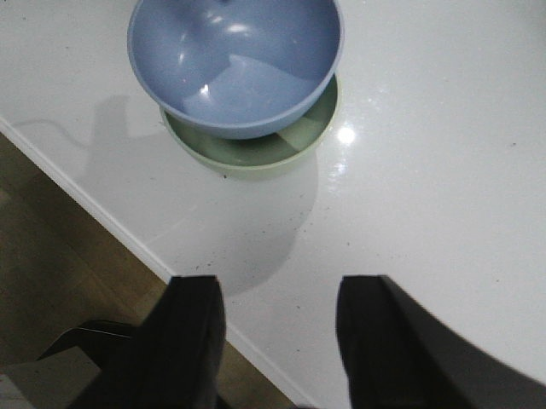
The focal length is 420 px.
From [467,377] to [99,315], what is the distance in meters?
1.123

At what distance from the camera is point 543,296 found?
311 mm

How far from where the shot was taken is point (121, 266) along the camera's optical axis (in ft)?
3.619

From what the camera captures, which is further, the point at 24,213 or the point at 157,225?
the point at 24,213

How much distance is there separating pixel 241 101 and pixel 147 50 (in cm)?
8.6

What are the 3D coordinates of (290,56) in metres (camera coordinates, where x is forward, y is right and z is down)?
(0.337, 0.016, -0.111)

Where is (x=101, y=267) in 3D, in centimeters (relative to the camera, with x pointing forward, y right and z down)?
(110.4, -43.9, 19.2)

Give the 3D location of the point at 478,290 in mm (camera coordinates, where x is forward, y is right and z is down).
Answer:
(313, 153, 71)

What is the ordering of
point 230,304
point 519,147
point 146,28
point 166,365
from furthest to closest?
point 519,147
point 230,304
point 146,28
point 166,365

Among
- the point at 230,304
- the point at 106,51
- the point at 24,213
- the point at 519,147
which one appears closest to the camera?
the point at 230,304

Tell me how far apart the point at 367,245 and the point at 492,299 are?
9.6 centimetres

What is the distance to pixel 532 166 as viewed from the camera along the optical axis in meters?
0.355

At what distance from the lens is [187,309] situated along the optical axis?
9.3 cm

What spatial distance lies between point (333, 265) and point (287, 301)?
45 millimetres

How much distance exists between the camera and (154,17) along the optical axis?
290mm

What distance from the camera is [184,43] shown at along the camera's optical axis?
0.318m

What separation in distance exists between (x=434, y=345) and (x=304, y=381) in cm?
23.3

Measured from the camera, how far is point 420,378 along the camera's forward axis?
0.252 ft

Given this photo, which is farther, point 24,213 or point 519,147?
point 24,213

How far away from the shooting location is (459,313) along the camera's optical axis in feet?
1.005

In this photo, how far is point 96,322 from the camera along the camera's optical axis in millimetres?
1045

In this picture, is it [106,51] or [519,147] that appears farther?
[106,51]

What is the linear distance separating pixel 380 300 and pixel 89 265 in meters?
1.139
